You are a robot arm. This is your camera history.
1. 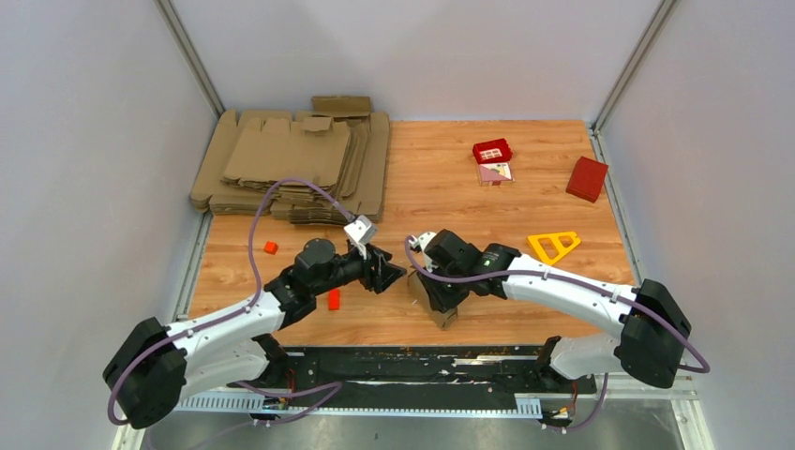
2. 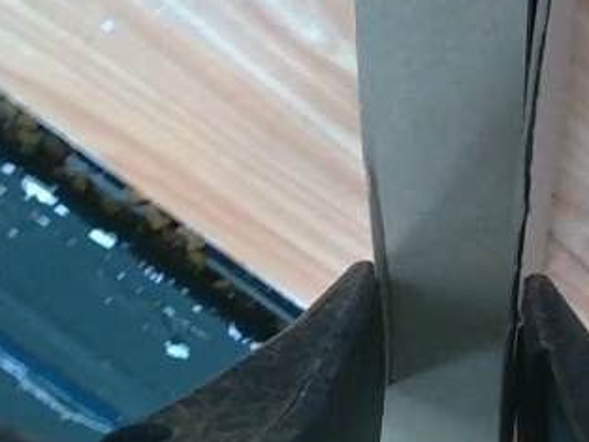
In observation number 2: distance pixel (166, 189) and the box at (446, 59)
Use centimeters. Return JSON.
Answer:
{"answer_cm": 15.1}
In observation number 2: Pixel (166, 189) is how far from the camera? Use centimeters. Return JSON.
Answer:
{"answer_cm": 24.7}
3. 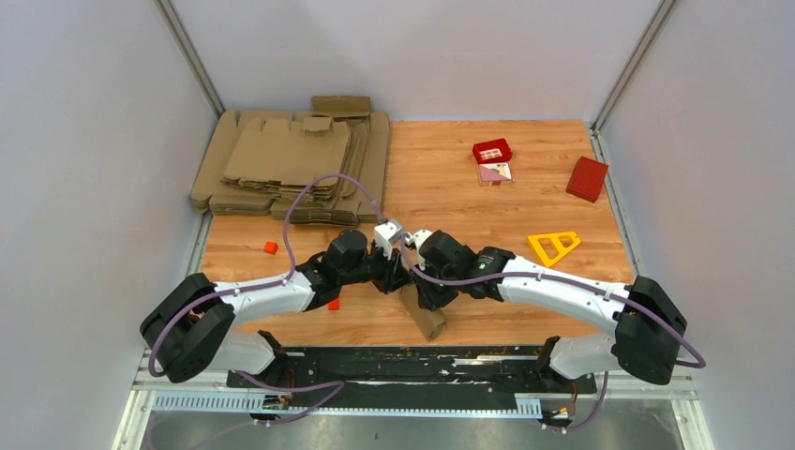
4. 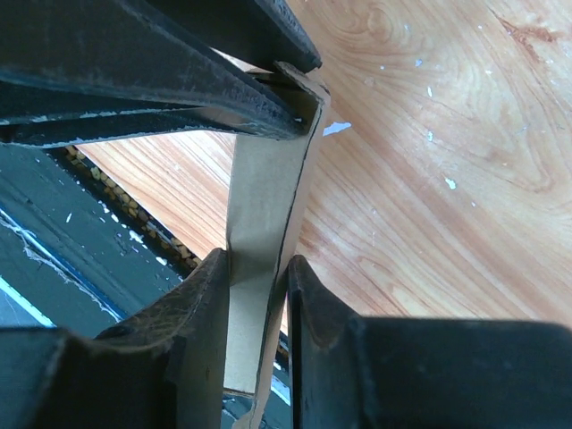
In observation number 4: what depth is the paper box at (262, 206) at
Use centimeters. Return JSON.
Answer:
{"answer_cm": 13.0}
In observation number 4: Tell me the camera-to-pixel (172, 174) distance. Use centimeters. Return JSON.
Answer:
{"answer_cm": 22.7}
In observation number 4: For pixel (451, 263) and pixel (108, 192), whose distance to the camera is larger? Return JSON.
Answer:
{"answer": "pixel (108, 192)"}
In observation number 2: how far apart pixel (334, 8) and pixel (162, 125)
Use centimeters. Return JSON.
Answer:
{"answer_cm": 6.2}
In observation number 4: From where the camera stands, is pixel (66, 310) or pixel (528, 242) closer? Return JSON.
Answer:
{"answer": "pixel (528, 242)"}
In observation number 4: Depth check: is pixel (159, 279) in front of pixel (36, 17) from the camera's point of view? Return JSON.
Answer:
{"answer": false}
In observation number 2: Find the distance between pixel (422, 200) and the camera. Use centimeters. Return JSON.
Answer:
{"answer_cm": 12.0}
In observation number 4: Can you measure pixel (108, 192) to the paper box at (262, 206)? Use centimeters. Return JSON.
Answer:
{"answer_cm": 16.9}
